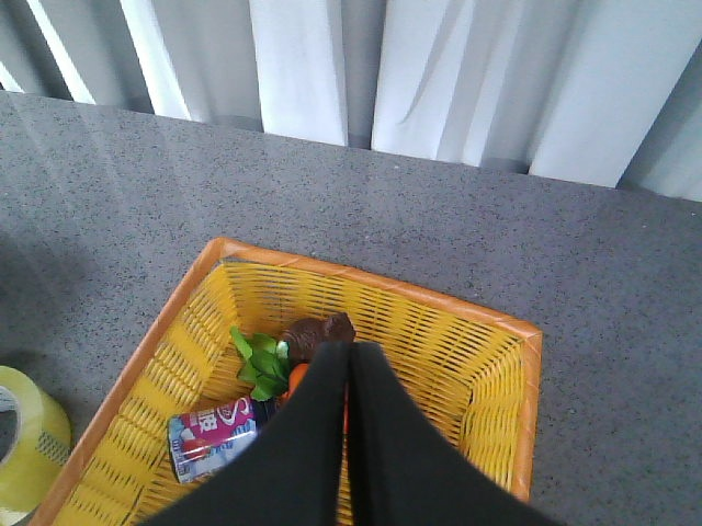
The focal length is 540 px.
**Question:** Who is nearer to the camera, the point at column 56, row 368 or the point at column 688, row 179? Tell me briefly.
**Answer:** The point at column 56, row 368 is closer to the camera.

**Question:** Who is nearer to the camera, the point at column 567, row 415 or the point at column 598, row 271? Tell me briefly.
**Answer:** The point at column 567, row 415 is closer to the camera.

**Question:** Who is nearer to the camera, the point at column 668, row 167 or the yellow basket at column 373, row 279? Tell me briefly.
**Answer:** The yellow basket at column 373, row 279 is closer to the camera.

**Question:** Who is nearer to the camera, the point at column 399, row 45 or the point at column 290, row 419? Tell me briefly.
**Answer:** The point at column 290, row 419 is closer to the camera.

